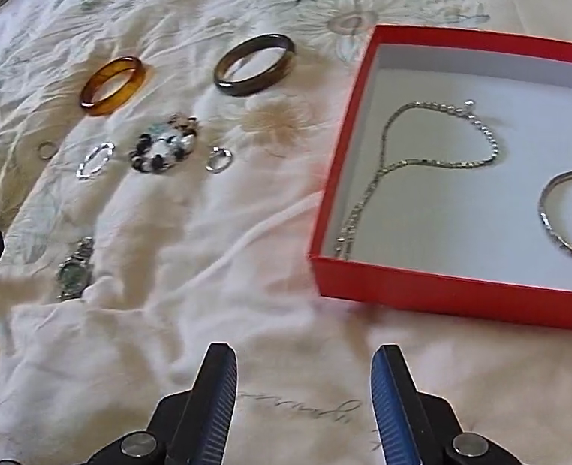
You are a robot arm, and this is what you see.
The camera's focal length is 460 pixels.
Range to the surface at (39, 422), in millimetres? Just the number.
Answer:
205
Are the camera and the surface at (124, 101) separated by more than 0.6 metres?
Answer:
nope
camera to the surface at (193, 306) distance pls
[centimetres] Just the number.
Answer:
26.0
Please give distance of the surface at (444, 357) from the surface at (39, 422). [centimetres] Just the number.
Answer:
20.9
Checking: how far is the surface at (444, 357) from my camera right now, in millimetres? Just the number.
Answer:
202
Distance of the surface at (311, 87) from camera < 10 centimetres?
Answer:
nope
